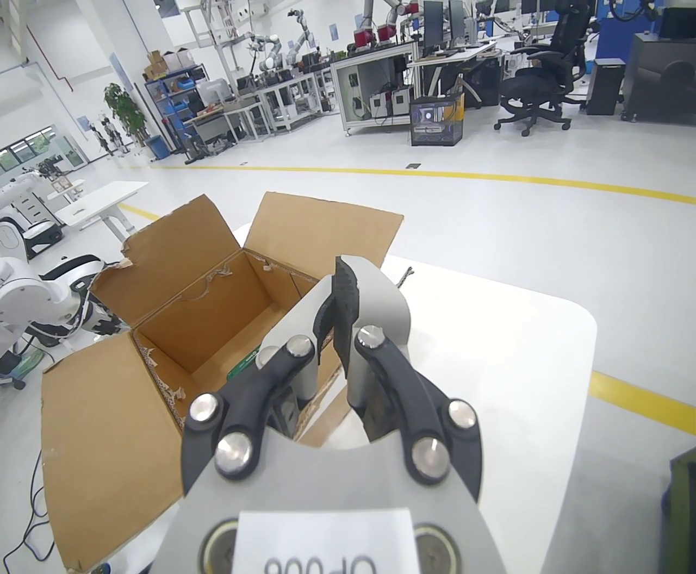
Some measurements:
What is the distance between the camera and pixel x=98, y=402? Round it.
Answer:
28 centimeters
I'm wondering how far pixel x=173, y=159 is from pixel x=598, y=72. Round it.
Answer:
675 centimeters
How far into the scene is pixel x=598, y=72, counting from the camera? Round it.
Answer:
214 centimeters
